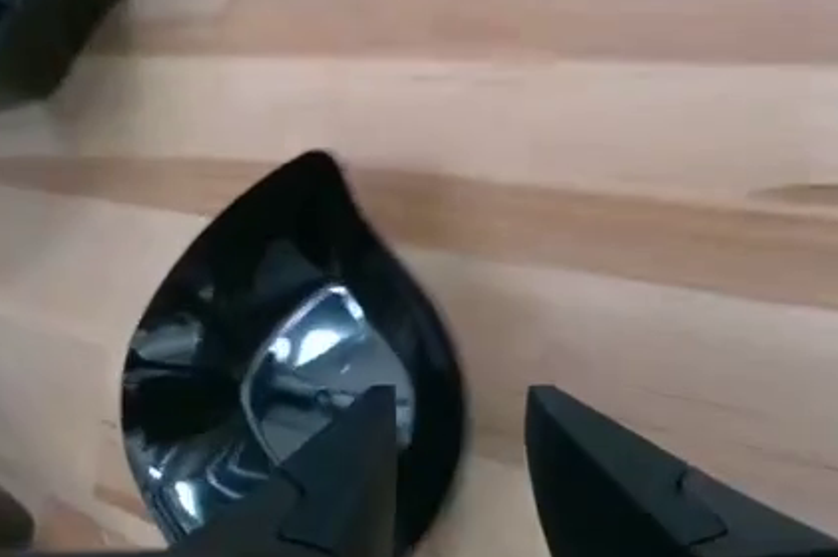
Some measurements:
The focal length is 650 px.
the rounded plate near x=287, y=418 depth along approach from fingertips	3 cm.
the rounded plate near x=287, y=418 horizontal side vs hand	Left.
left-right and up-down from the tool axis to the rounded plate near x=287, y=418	4 cm left, 2 cm down.
